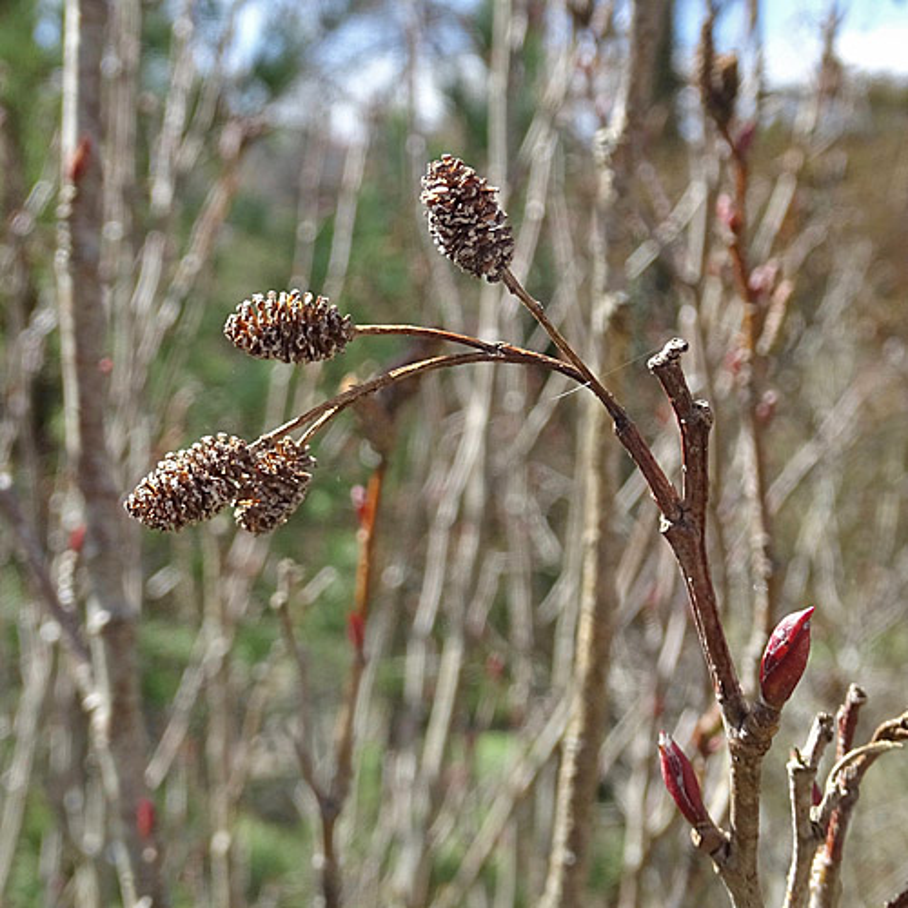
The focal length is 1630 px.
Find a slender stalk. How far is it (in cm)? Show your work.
Location: (411, 373)
Edges: (251, 445), (574, 369)
Span in the image = sqrt((574 - 251)^2 + (445 - 369)^2) = 332 px
Physical span ≈ 3.9 cm
Depth = focal length * physical span / span in the image = 1630 * 3.9 / 332 = 19.1 cm
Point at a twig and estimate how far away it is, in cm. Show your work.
Location: (696, 531)
Edges: (671, 342), (729, 727)
Span in the image = sqrt((729 - 671)^2 + (727 - 342)^2) = 389 px
Physical span ≈ 4.6 cm
Depth = focal length * physical span / span in the image = 1630 * 4.6 / 389 = 19.3 cm
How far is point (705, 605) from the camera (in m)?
0.190
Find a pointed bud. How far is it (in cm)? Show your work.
Location: (785, 658)
Edges: (770, 705), (805, 609)
Span in the image = sqrt((805 - 770)^2 + (705 - 609)^2) = 102 px
Physical span ≈ 1.2 cm
Depth = focal length * physical span / span in the image = 1630 * 1.2 / 102 = 19.2 cm
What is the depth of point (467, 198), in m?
0.192
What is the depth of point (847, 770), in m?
0.204
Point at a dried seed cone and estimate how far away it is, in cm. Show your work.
Location: (289, 327)
Edges: (226, 324), (353, 331)
Span in the image = sqrt((353 - 226)^2 + (331 - 324)^2) = 127 px
Physical span ≈ 1.5 cm
Depth = focal length * physical span / span in the image = 1630 * 1.5 / 127 = 19.3 cm
